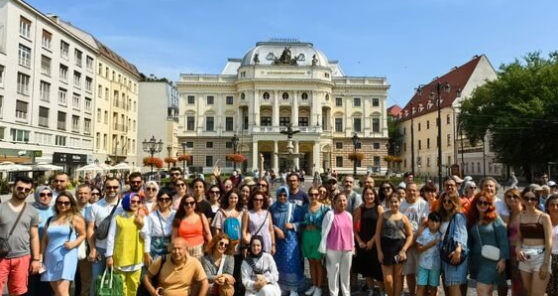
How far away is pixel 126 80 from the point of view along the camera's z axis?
58.3 m

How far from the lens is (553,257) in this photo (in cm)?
469

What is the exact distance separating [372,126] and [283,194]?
6135cm

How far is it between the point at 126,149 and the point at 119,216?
54.0 metres

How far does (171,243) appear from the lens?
5342mm

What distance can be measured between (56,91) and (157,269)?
41946mm

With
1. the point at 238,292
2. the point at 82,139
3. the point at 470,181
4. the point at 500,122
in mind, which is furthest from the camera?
the point at 82,139

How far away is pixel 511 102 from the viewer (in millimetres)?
36692

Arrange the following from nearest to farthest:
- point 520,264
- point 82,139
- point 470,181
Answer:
point 520,264
point 470,181
point 82,139

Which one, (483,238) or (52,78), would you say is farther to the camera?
(52,78)

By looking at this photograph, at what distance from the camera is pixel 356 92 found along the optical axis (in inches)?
2630

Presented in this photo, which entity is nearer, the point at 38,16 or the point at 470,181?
the point at 470,181

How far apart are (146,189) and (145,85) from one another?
197 feet

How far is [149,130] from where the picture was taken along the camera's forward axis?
62.7 metres

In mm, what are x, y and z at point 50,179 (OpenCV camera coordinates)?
(-16547, 2240, 31325)

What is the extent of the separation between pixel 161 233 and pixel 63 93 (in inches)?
1690

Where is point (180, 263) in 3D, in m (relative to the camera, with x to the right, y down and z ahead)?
(-1.22, 1.44, 5.36)

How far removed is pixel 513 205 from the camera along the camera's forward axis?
5416 mm

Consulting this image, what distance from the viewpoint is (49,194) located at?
5711 mm

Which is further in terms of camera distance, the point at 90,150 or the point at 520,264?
the point at 90,150

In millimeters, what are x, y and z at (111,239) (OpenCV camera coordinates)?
(-2147, 1176, 5541)

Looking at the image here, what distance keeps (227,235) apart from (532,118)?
35.2m

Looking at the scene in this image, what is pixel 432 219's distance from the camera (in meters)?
5.73
